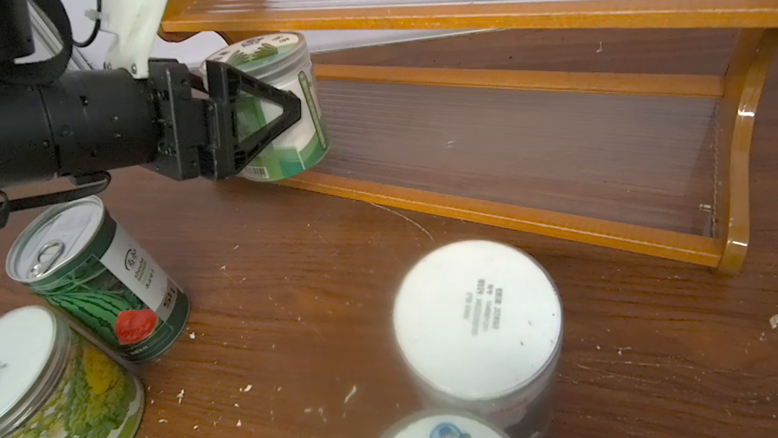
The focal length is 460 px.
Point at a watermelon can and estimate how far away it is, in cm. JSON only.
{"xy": [101, 284], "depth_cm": 33.8}
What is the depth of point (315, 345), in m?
0.365
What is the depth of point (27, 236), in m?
0.342
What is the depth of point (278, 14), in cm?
38.0
